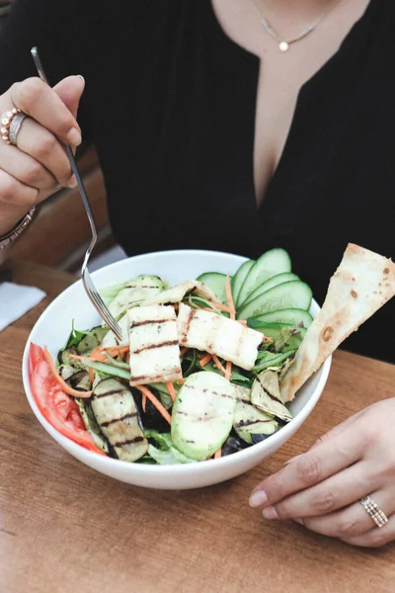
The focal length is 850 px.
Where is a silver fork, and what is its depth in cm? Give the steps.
Position in the image: (88, 210)
Endpoints: (35, 47), (118, 338)
Size in pixels = √((118 - 35)² + (338 - 47)²) = 303 px
Actual size ≈ 20.6 cm
Depth = focal length × actual size / size in pixels = 850 × 20.6 / 303 = 57.8 cm
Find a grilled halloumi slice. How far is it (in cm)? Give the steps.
Position in the image: (218, 336)
Endpoints: (178, 318), (257, 353)
Size in pixels = √((257 - 178)² + (353 - 318)²) = 86 px
Actual size ≈ 5.6 cm
Depth = focal length × actual size / size in pixels = 850 × 5.6 / 86 = 55.3 cm
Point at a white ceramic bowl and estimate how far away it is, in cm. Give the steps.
Position in the image: (88, 318)
Endpoints: (76, 283), (248, 469)
Size in pixels = √((248 - 76)² + (469 - 283)²) = 253 px
Actual size ≈ 17.9 cm
Depth = focal length × actual size / size in pixels = 850 × 17.9 / 253 = 60.1 cm
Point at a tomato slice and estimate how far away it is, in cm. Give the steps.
Position in the image: (56, 401)
Endpoints: (30, 348), (100, 454)
Size in pixels = √((100 - 30)² + (454 - 348)²) = 127 px
Actual size ≈ 8.1 cm
Depth = focal length × actual size / size in pixels = 850 × 8.1 / 127 = 54.2 cm
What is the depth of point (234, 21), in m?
0.715
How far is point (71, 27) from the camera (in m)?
0.754
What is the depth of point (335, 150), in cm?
69.1
